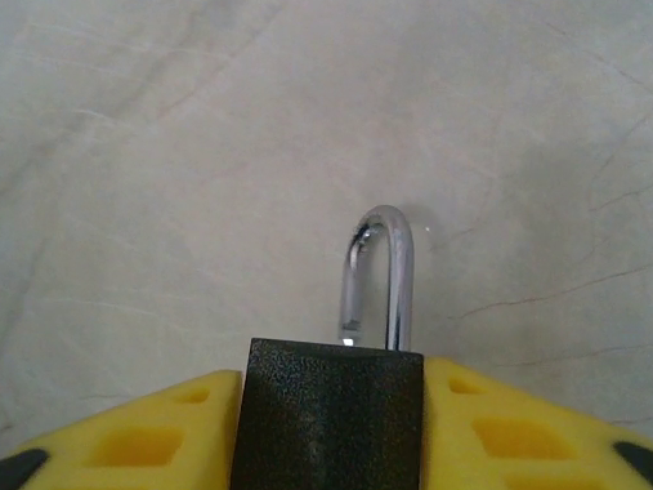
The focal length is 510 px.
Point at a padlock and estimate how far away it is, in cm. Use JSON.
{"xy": [326, 424], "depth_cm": 7.7}
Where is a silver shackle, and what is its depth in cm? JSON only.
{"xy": [378, 275], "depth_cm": 11.9}
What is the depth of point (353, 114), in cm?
12.1
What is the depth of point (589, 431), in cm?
6.6
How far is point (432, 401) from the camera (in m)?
0.075
